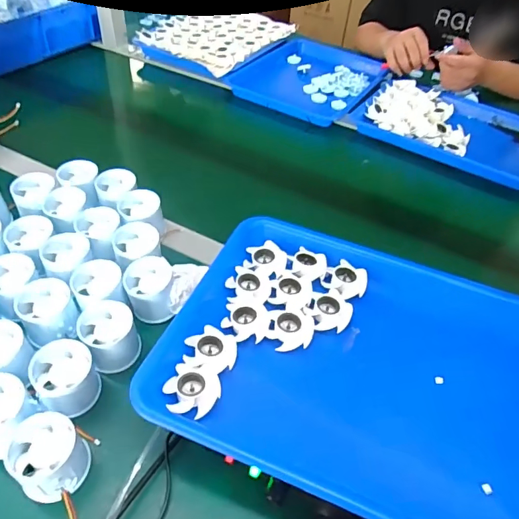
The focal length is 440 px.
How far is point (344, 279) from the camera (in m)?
0.44
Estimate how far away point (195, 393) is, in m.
0.35
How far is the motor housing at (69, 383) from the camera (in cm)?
40.3
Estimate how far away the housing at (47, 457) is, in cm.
35.7
